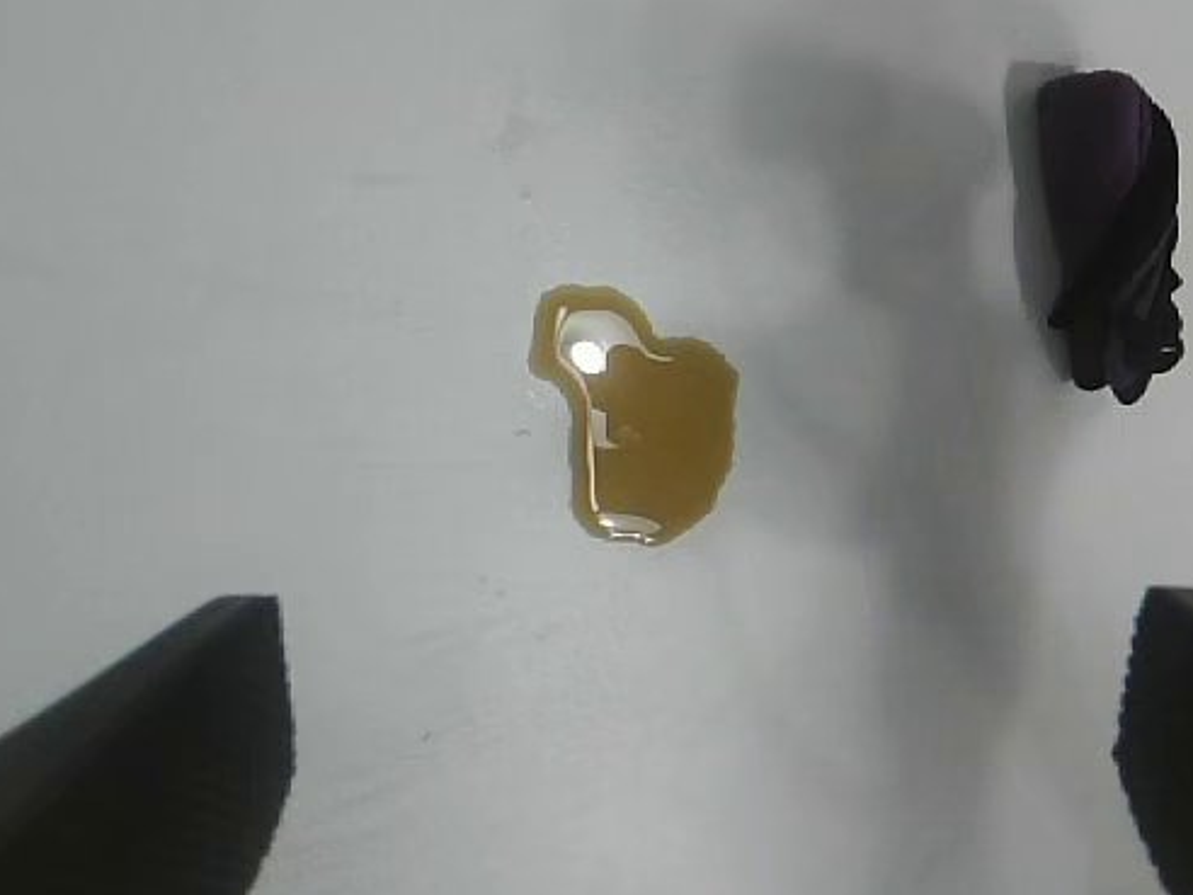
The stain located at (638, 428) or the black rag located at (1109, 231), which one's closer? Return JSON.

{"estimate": "stain"}

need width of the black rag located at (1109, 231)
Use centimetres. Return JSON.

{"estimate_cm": 3.8}

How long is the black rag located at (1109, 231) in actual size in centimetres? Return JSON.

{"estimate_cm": 10.6}

